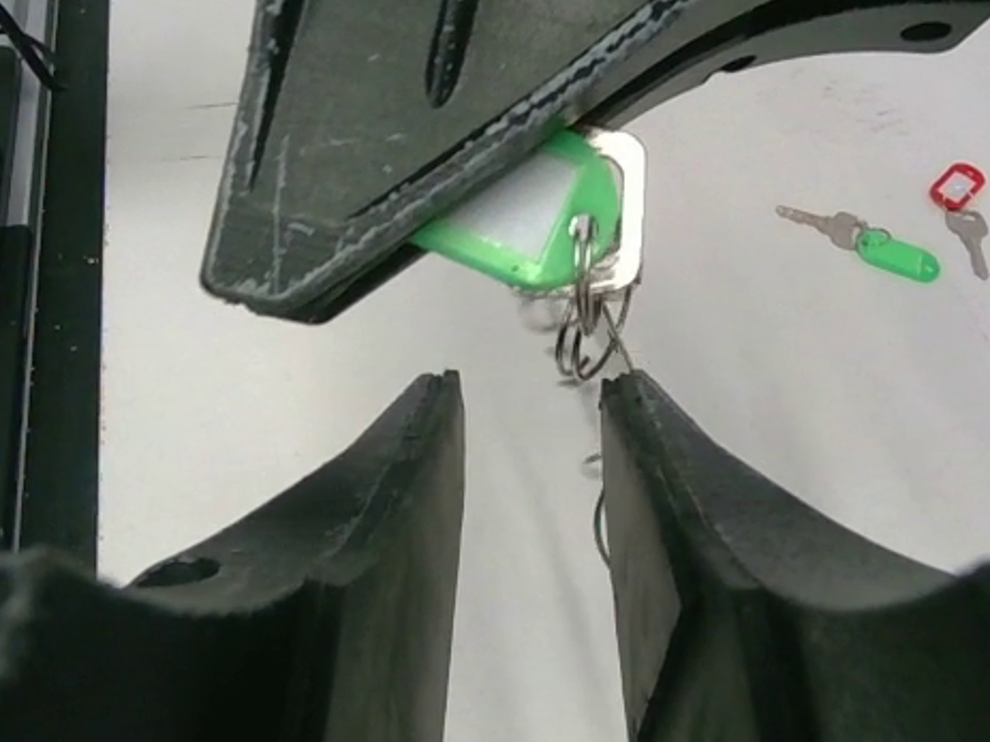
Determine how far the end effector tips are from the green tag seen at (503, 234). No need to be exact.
The green tag seen at (503, 234) sits 34 mm from the gripper's fingertips.
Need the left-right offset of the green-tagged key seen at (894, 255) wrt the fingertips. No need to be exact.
Relative to the jaws, the side-to-side position of the green-tagged key seen at (894, 255) is 202 mm to the right.
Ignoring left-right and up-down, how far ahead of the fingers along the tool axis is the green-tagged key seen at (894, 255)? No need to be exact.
The gripper's remaining advance to be level with the green-tagged key seen at (894, 255) is 264 mm.
